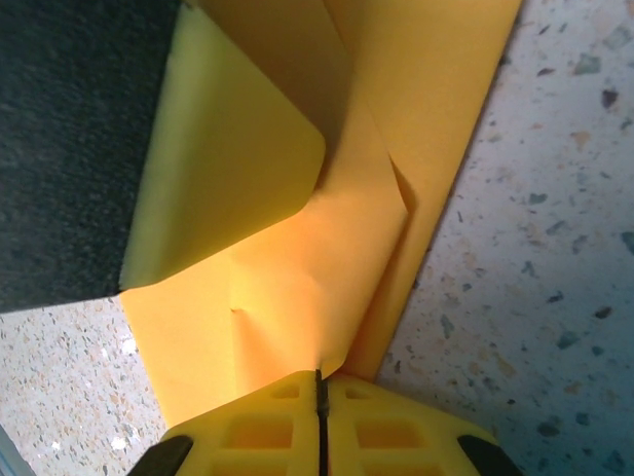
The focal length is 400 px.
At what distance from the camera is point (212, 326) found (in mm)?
110

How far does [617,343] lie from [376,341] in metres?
0.041

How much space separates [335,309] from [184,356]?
60 mm

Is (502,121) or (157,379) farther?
(157,379)

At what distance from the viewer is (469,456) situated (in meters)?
0.057

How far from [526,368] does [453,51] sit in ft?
0.181

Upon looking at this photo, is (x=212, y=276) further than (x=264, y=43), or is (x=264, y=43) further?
(x=212, y=276)

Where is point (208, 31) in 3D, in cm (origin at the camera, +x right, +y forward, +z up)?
(-1.2, 4.3, 2.2)

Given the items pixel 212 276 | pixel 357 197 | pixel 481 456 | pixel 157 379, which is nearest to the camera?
pixel 481 456

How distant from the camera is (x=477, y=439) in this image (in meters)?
0.061

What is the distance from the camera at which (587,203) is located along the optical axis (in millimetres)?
60

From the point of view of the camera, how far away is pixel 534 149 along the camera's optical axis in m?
0.063

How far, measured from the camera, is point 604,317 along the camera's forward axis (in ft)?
0.201

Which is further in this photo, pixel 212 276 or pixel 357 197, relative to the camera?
pixel 212 276

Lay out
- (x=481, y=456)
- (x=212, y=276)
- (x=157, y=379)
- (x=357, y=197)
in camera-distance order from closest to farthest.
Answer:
(x=481, y=456)
(x=357, y=197)
(x=212, y=276)
(x=157, y=379)

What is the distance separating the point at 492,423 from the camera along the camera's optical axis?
0.074m

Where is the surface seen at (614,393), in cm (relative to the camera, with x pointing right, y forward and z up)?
(4.7, 6.2, -2.4)

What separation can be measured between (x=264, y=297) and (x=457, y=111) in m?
0.058

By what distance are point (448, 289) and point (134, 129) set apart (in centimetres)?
5.8

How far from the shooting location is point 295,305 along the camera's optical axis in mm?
91

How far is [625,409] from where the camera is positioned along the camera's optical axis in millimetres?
62

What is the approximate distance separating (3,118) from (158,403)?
4.74 inches

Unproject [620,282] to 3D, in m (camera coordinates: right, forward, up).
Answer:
(0.046, 0.060, -0.007)
